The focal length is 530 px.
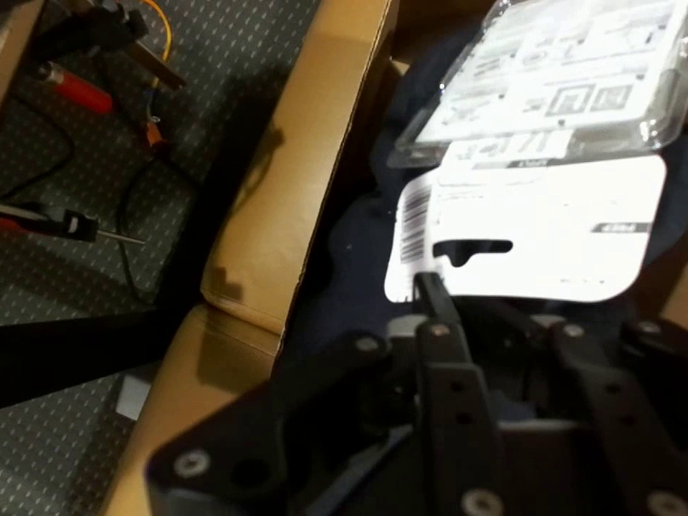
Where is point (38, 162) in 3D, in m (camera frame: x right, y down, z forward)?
(-0.682, -0.214, 1.190)

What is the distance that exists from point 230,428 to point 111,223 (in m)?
1.182

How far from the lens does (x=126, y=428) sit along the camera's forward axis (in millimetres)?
1128

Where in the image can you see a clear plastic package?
[560, 79]

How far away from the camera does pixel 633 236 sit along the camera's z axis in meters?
0.146

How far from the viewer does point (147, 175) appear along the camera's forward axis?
1.159 meters

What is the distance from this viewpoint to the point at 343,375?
0.357 ft

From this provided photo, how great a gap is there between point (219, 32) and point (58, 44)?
815 mm

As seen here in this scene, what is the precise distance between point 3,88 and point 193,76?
2.780 feet

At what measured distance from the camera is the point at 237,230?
65.6cm

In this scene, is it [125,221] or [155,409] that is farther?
[125,221]

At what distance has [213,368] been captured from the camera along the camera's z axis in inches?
24.65

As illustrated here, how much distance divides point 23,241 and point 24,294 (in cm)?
11.8

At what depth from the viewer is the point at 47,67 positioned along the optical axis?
0.452 meters

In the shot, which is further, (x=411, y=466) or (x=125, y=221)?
(x=125, y=221)

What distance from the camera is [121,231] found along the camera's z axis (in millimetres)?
1163

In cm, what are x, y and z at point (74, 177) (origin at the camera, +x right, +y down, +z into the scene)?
(-59.6, -17.9, 117.9)

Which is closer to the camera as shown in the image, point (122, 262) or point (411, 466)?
point (411, 466)
